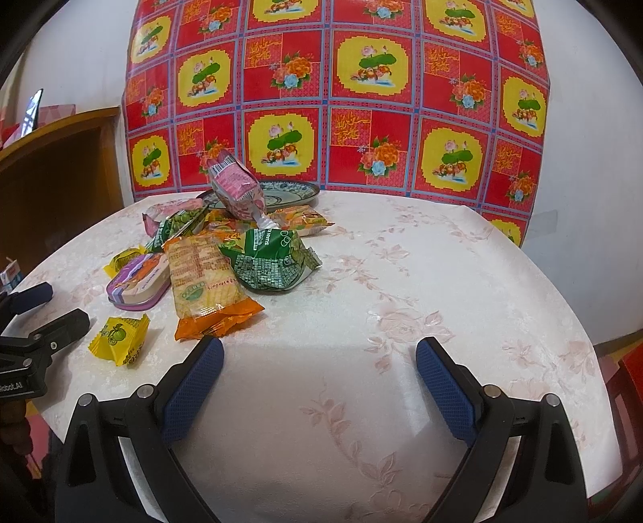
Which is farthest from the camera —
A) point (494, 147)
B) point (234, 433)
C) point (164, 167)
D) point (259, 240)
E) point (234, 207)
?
point (164, 167)

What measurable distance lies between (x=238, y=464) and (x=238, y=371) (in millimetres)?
46

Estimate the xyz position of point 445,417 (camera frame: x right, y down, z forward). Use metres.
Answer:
(0.047, 0.057, 0.074)

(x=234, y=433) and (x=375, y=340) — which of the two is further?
(x=375, y=340)

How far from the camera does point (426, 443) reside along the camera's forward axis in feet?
0.238

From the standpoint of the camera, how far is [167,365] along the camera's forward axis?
102 mm

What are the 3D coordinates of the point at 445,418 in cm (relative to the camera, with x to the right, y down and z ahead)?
(4.7, 5.7, 7.3)

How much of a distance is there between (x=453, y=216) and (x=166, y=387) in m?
0.351

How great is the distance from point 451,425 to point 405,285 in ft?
0.364

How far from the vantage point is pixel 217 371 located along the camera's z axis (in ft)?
0.325

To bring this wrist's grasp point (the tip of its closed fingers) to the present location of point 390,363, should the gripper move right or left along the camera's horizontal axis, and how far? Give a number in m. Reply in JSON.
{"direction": "right", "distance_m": 0.032}

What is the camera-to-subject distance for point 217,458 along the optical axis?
0.219 feet

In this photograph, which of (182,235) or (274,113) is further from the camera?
(274,113)

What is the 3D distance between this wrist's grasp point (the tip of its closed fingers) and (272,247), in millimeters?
60

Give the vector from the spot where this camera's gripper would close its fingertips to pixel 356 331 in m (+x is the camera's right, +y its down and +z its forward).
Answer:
(0.017, -0.003, 0.001)

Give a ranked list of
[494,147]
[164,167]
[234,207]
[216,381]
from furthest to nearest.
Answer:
[164,167]
[494,147]
[234,207]
[216,381]

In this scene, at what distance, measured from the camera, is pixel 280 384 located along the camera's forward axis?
0.329 feet

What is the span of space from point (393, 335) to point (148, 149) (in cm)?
55.3

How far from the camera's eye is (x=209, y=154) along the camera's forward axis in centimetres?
38.3

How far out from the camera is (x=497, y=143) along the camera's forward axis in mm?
311

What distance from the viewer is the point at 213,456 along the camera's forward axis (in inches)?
2.64

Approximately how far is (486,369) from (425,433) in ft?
0.166

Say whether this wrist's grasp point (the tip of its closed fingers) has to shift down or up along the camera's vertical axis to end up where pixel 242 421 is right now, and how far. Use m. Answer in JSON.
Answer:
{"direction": "down", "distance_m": 0.025}

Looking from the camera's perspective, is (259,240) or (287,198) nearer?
(259,240)

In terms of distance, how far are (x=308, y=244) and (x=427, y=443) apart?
0.593 ft

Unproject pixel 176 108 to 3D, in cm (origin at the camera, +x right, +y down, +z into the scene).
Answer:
(-27.6, -30.5, 33.1)

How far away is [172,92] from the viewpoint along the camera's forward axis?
312mm
